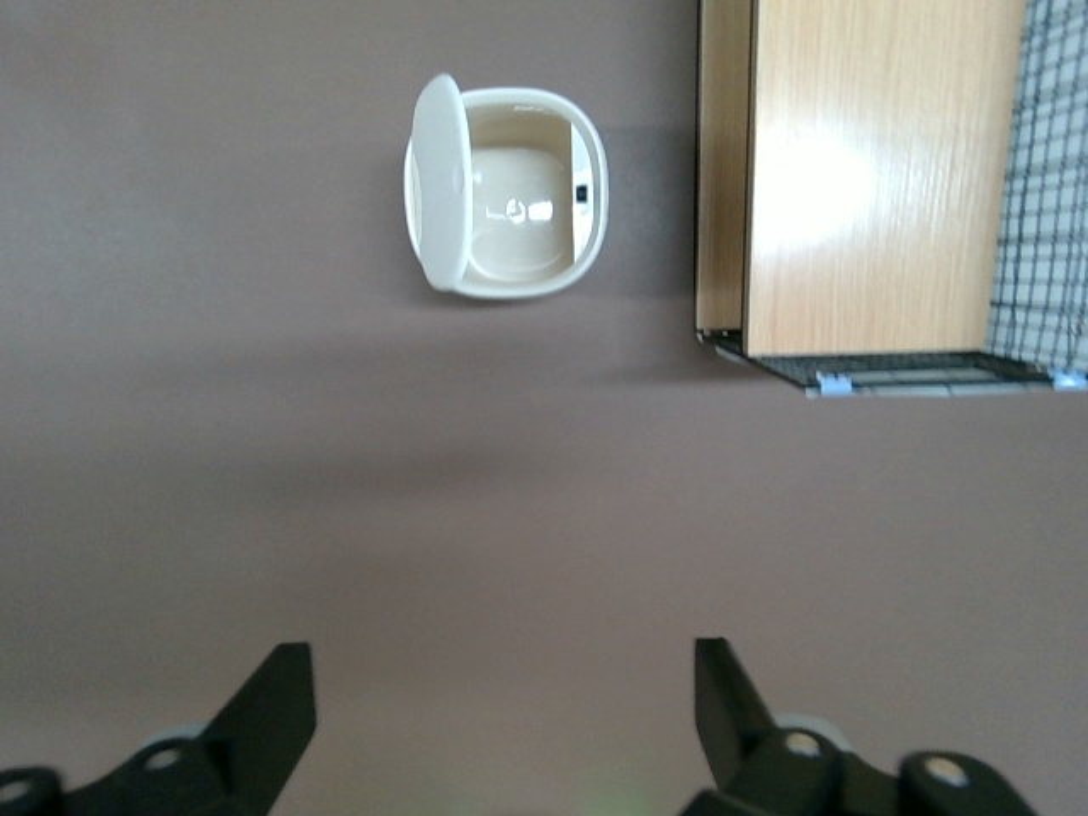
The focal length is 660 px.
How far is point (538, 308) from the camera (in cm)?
57.7
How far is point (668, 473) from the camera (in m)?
0.609
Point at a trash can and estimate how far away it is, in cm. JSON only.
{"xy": [505, 192], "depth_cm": 54.9}
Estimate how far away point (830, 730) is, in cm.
66.2
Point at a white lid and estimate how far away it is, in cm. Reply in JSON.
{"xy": [436, 182], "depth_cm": 41.8}
